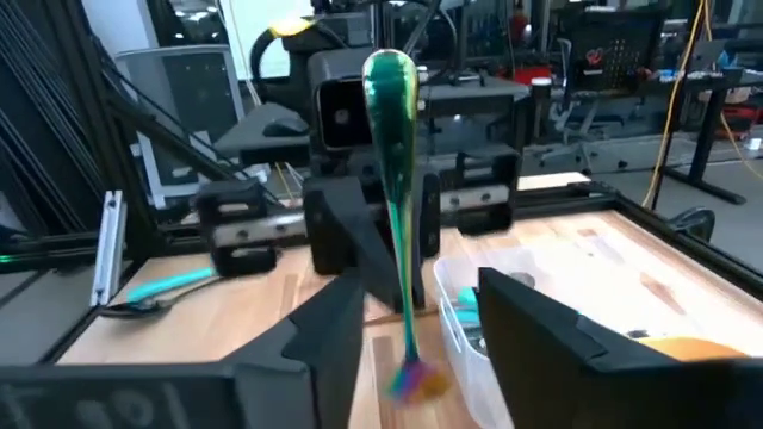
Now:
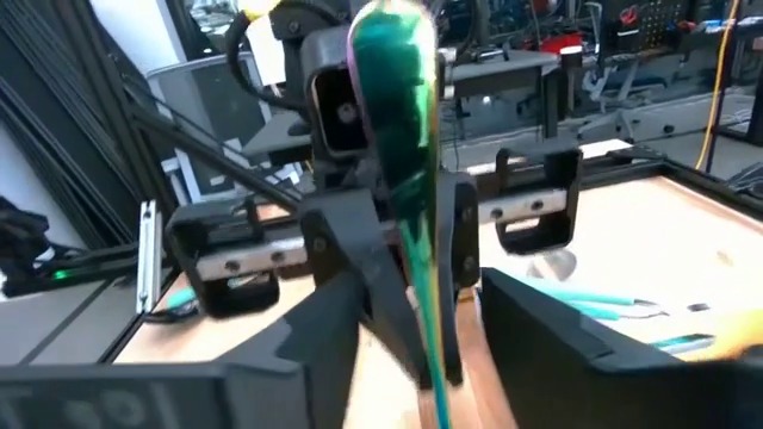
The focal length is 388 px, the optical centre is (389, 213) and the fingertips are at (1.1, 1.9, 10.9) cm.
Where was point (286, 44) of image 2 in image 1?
[292, 55]
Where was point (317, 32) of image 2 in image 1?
[324, 52]
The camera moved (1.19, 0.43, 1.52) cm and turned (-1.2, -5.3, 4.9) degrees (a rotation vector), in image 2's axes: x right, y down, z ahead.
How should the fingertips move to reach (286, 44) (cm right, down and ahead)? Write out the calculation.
Match in image 1: (292, 55)
Lens distortion: small
Without the rotation = (292, 55) rotated by (1.2, 5.3, -4.9) degrees = (315, 56)
Shift in x = 315 - 286 = 29 px
Pixels from centre = 315 - 389 = -74 px
Depth = (focal length * move right - pixels from centre * move ahead) / shift = (388 * 1.19 - (-74) * 1.52) / 29 = (461.72 - (-112.48)) / 29 = 574.2 / 29 = 19.8 cm
Right of the camera = (x - centre x) * depth / focal length = (286 - 389) * 19.8 / 388 = -5.3 cm
Down from the camera = (y - centre y) * depth / focal length = (44 - 213) * 19.8 / 388 = -8.6 cm
From the fingertips = (right, down, depth) - fingertips = (-5.3, -8.6, 19.8) - (1.1, 1.9, 10.9) = (-6.4, -10.5, 8.9) cm
Between the fingers? no
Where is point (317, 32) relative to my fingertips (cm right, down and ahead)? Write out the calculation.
Match in image 1: (324, 52)
Lens distortion: small
Without the rotation = (324, 52) rotated by (1.2, 5.3, -4.9) degrees = (346, 49)
Shift in x = 346 - 317 = 29 px
Pixels from centre = 346 - 389 = -43 px
Depth = (focal length * move right - pixels from centre * move ahead) / shift = (388 * 1.19 - (-43) * 1.52) / 29 = (461.72 - (-65.36)) / 29 = 527.08 / 29 = 18.2 cm
Right of the camera = (x - centre x) * depth / focal length = (317 - 389) * 18.2 / 388 = -3.4 cm
Down from the camera = (y - centre y) * depth / focal length = (32 - 213) * 18.2 / 388 = -8.5 cm
From the fingertips = (right, down, depth) - fingertips = (-3.4, -8.5, 18.2) - (1.1, 1.9, 10.9) = (-4.5, -10.4, 7.3) cm
Between the fingers? no
